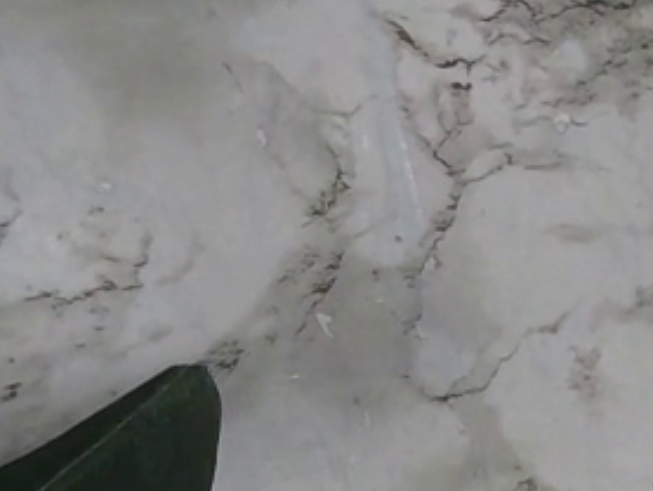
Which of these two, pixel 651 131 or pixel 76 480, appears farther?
pixel 651 131

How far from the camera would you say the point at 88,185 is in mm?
204

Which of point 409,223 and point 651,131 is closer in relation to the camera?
point 409,223

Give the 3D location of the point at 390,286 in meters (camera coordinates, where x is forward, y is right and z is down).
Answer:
(0.235, 0.016, 0.011)

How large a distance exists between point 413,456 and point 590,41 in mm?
142

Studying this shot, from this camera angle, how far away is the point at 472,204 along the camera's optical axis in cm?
25.3

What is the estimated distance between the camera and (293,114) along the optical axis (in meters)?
0.231

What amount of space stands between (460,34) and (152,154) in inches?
3.83

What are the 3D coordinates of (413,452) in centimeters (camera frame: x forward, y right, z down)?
(23.1, 2.2, 5.2)

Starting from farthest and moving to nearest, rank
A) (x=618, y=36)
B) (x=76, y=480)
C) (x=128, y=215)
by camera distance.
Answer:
1. (x=618, y=36)
2. (x=128, y=215)
3. (x=76, y=480)

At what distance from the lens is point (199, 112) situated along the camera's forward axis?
0.717 ft

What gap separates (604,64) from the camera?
11.29 inches

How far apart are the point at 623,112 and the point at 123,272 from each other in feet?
0.548

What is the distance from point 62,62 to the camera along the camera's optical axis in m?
0.206

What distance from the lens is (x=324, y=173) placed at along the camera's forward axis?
0.232 m

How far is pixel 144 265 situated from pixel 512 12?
0.134 meters

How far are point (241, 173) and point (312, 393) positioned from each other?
0.176ft

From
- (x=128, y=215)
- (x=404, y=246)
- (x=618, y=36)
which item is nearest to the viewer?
(x=128, y=215)

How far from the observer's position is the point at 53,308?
0.196 metres

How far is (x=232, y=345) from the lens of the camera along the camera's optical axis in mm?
212

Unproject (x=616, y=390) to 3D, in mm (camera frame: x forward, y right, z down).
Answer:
(268, 87, 43)

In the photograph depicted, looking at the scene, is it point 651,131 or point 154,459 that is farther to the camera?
point 651,131

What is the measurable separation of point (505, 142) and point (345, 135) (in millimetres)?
52
